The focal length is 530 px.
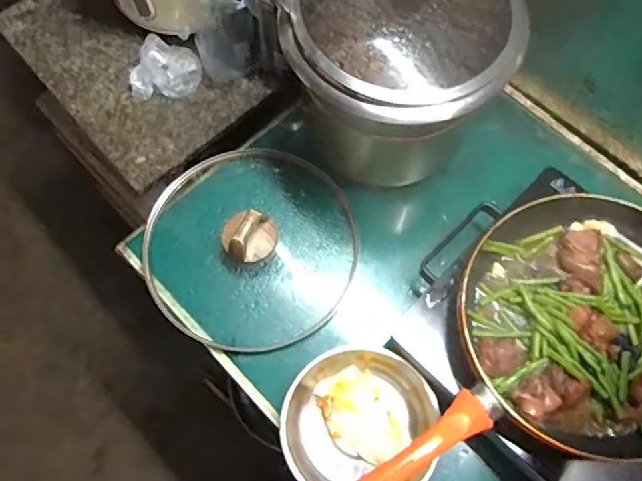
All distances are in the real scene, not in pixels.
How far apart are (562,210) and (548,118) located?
222 millimetres

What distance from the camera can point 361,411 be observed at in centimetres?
63.2

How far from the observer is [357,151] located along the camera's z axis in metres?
0.77

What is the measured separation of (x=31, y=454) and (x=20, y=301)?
1.439 feet

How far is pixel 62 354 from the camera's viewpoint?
1.52 m

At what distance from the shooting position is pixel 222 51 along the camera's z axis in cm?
82.3

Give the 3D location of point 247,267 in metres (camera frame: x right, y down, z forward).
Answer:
(-0.094, 0.035, 0.675)

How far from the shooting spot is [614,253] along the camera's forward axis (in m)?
0.63

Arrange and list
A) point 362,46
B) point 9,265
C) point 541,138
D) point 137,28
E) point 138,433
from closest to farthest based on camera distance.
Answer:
point 362,46 → point 541,138 → point 137,28 → point 138,433 → point 9,265

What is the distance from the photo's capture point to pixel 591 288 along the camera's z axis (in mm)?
615

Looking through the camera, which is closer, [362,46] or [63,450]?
[362,46]

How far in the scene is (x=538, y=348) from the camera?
0.59 metres

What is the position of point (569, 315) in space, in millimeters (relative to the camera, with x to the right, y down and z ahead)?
(278, 85, 598)

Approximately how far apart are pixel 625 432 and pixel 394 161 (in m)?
0.43

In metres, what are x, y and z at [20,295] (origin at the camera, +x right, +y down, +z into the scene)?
(-0.895, 0.166, 1.570)

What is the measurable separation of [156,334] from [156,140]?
861 mm

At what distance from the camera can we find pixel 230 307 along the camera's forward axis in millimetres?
671

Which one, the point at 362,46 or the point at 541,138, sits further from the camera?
the point at 541,138

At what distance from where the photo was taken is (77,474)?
1.41 metres

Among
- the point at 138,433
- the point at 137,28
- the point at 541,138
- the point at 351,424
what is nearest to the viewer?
the point at 351,424

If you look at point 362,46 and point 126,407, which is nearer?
point 362,46

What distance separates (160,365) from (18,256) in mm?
560

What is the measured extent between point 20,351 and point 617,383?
1547mm
